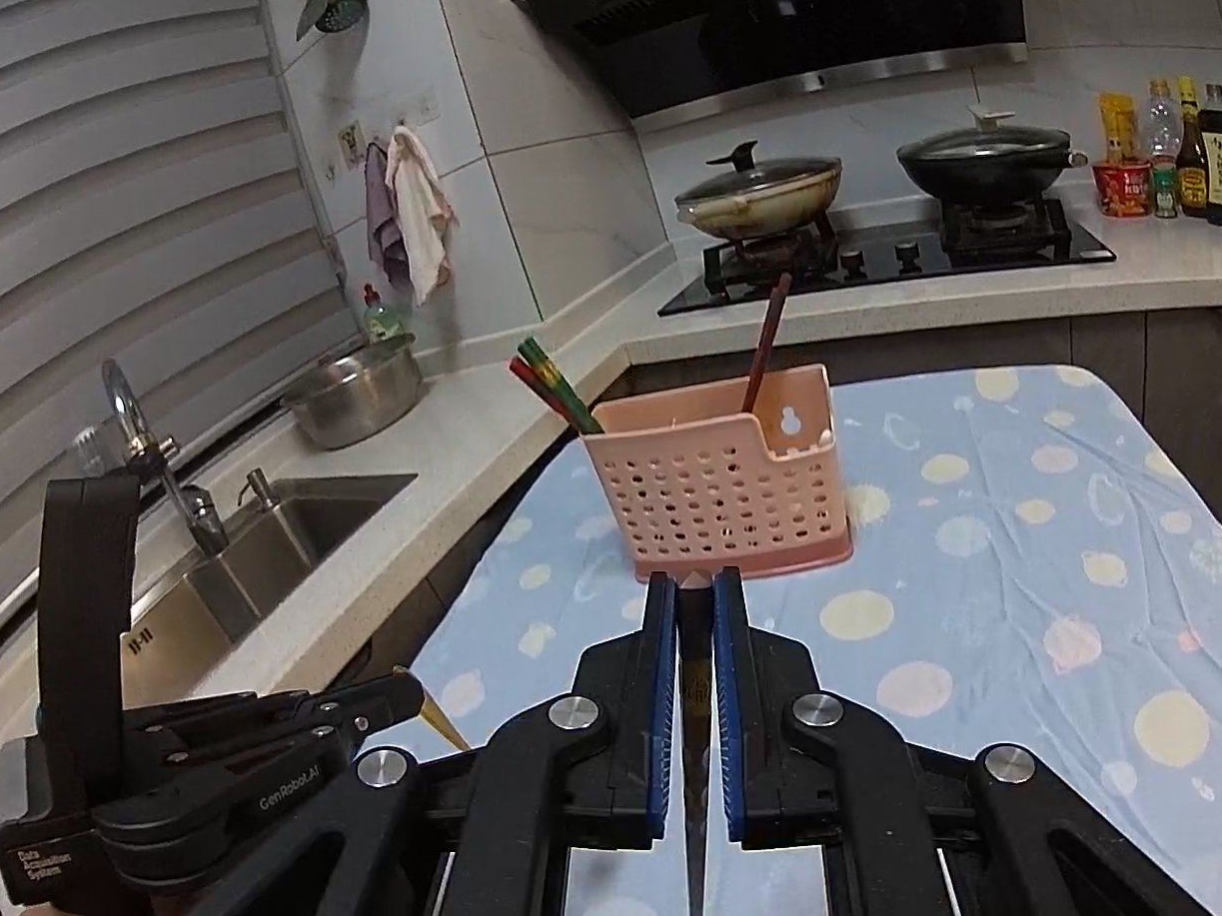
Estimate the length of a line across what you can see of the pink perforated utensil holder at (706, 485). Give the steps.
Actual span ≈ 18.0 cm
Edges: (611, 502), (839, 461)
Span in pixels = √((839 - 611)² + (502 - 461)²) = 232 px
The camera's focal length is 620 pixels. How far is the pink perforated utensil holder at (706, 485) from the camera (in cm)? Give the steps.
Depth = focal length × actual span / span in pixels = 620 × 18.0 / 232 = 48.1 cm
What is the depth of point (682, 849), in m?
0.294
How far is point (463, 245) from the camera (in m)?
0.990
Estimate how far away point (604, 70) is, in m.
1.160
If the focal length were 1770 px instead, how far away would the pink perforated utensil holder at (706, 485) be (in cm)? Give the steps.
Depth = focal length × actual span / span in pixels = 1770 × 18.0 / 232 = 137.3 cm
